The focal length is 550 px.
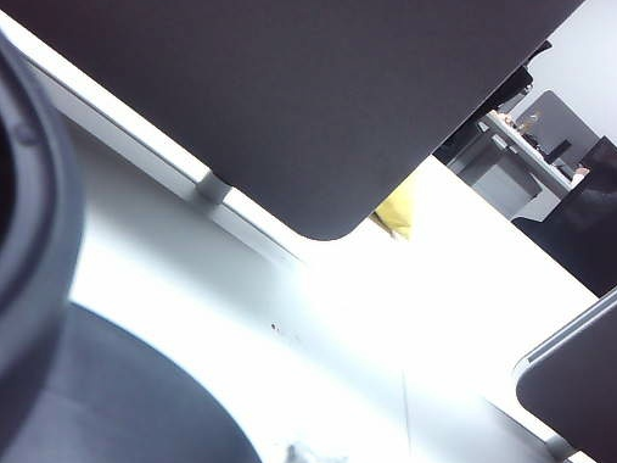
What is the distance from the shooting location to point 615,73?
3.61 metres

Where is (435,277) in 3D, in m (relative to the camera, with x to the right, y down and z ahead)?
(0.153, 0.055, 0.664)

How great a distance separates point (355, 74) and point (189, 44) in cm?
11.3

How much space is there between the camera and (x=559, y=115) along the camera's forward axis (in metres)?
3.67

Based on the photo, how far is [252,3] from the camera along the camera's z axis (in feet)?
1.16

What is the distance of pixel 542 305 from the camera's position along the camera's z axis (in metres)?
0.90

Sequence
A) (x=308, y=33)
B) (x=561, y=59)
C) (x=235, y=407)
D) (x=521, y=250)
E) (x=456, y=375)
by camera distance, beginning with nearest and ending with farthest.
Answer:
(x=235, y=407) < (x=308, y=33) < (x=456, y=375) < (x=521, y=250) < (x=561, y=59)

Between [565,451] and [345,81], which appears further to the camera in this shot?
[565,451]

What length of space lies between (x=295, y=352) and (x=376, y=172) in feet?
0.47

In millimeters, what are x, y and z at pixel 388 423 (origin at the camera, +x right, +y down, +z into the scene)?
(56, 133, 382)

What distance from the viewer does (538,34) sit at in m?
0.34

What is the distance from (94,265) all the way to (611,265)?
69.02 inches

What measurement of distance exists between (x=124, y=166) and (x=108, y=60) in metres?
0.07

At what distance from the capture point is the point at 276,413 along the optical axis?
12.45 inches

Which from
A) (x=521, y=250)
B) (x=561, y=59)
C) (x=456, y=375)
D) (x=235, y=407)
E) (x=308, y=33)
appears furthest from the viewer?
(x=561, y=59)

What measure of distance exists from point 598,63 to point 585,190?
2.35m

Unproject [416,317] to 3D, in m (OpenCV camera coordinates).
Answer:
(0.107, 0.085, 0.542)

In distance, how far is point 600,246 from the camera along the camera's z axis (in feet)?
5.64

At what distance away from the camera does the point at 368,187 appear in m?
0.41

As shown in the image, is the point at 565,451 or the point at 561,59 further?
the point at 561,59

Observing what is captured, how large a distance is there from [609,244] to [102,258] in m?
1.74

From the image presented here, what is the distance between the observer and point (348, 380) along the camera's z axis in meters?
0.39
